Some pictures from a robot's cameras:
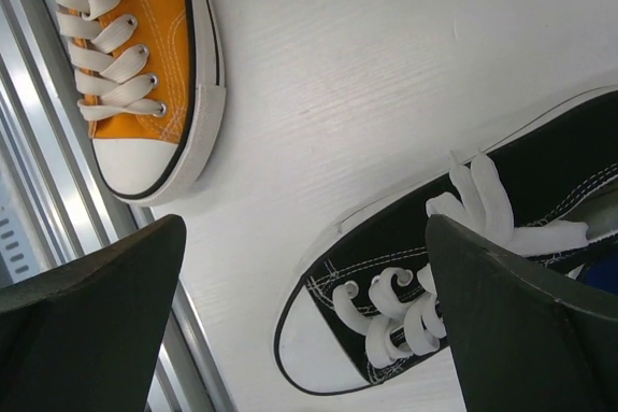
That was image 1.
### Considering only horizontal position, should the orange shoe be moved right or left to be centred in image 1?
right

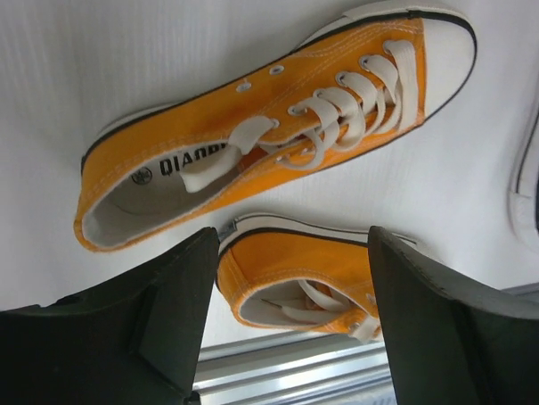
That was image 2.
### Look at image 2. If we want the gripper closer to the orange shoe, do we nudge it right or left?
right

